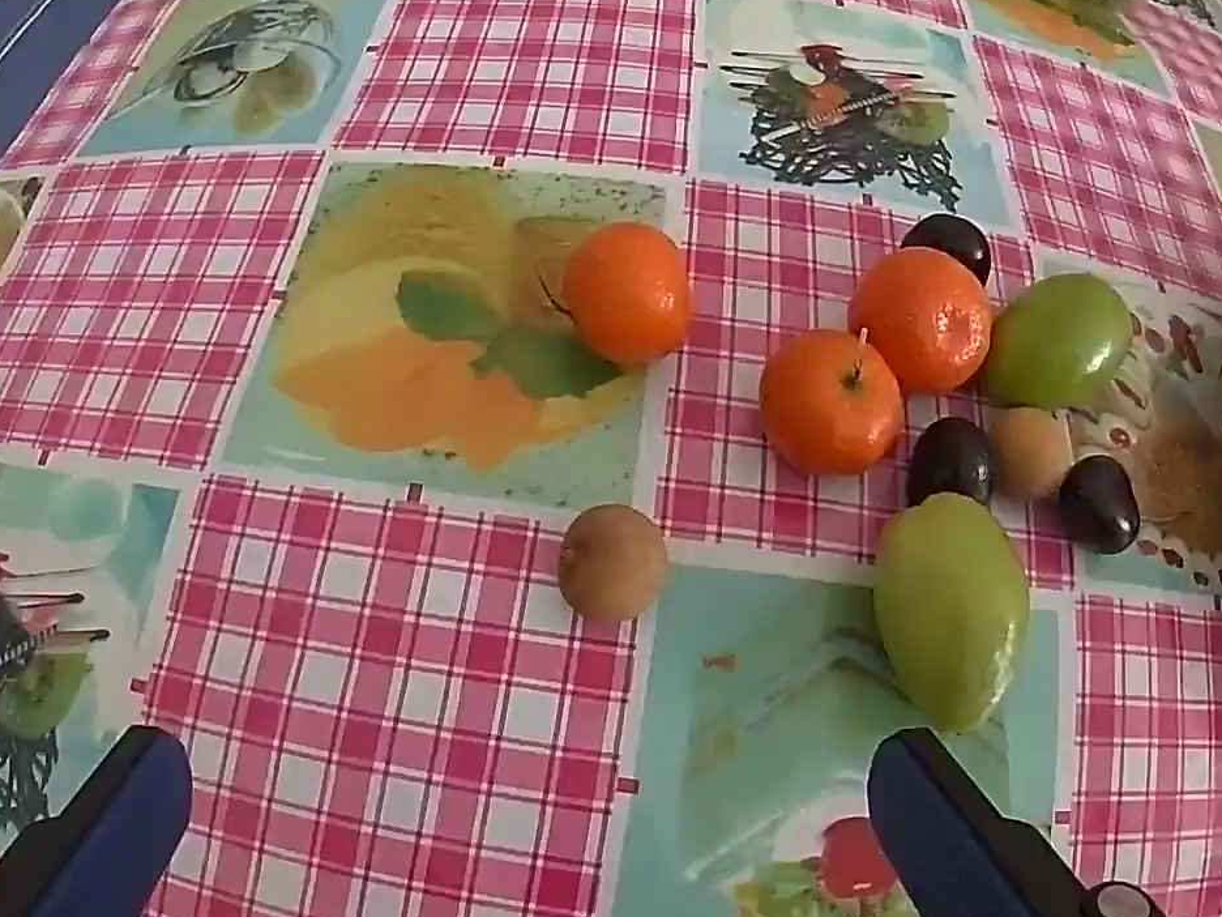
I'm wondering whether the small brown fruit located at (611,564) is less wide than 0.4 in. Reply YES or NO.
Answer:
NO
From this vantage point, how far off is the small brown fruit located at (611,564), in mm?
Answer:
176 mm
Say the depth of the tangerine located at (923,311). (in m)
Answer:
0.183 m
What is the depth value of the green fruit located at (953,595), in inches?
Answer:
6.1 in
